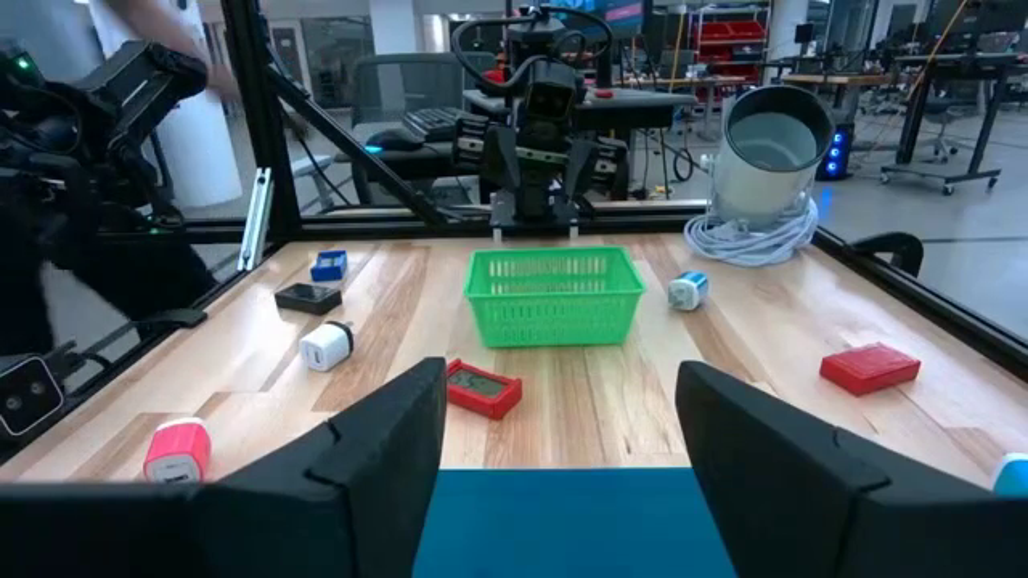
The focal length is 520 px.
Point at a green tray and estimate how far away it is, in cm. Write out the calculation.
Position in the image: (551, 296)
Opposite edges: (469, 298), (640, 295)
Size in the image = sqrt((640 - 469)^2 + (298 - 295)^2) = 171 px
Real size: about 13.7 cm
Depth = focal length * real size / size in the image = 520 * 13.7 / 171 = 41.7 cm
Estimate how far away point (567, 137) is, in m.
0.542
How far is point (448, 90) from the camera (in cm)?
162.7
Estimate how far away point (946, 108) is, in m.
3.697
